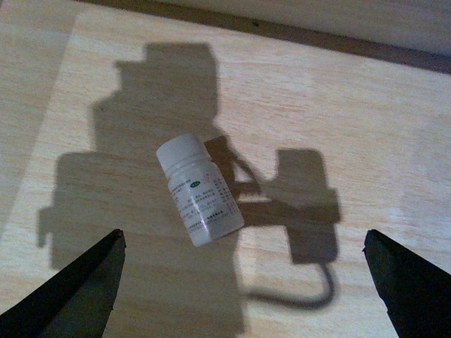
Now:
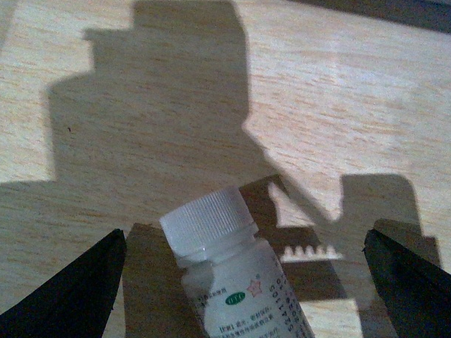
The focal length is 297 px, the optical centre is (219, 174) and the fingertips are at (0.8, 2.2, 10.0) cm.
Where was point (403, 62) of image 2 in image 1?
[306, 69]
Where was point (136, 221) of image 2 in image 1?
[143, 161]
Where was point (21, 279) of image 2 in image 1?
[75, 194]
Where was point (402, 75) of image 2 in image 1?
[306, 77]
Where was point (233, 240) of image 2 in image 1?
[194, 158]
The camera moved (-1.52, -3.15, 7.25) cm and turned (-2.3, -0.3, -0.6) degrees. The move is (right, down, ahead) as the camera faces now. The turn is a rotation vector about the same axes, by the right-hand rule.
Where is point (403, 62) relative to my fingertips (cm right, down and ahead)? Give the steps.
Match in image 1: (306, 69)
Lens distortion: small
Corrected for the turn = (306, 69) rotated by (2.3, 0.3, 0.6) degrees = (310, 56)
Disparity in x = 310 - 403 = -93 px
Pixels from centre = 310 - 219 = 91 px
Depth = (focal length * move right - pixels from centre * move ahead) / disparity = (297 * (-1.52) - 91 * 7.25) / (-93) = (-451.44 - 659.75) / (-93) = -1111.19 / (-93) = 11.9 cm
Right of the camera: about 7.5 cm
Down from the camera: about -4.6 cm
From the fingertips = (right, down, depth) - fingertips = (7.5, -4.6, 11.9) - (0.8, 2.2, 10.0) = (6.7, -6.8, 1.9) cm
Between the fingers? no
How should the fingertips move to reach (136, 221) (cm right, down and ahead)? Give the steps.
Match in image 1: (143, 161)
Lens distortion: small
Corrected for the turn = (143, 161) rotated by (2.3, 0.3, 0.6) degrees = (145, 148)
Disparity in y = 148 - 221 = -73 px
Pixels from centre = 148 - 174 = -26 px
Depth = (focal length * move down - pixels from centre * move ahead) / disparity = (297 * (-3.15) - (-26) * 7.25) / (-73) = (-935.55 - (-188.5)) / (-73) = -747.05 / (-73) = 10.2 cm
Right of the camera = (x - centre x) * depth / focal length = (136 - 219) * 10.2 / 297 = -2.9 cm
Down from the camera = (y - centre y) * depth / focal length = (221 - 174) * 10.2 / 297 = 1.6 cm
From the fingertips = (right, down, depth) - fingertips = (-2.9, 1.6, 10.2) - (0.8, 2.2, 10.0) = (-3.7, -0.6, 0.2) cm
Between the fingers? maybe
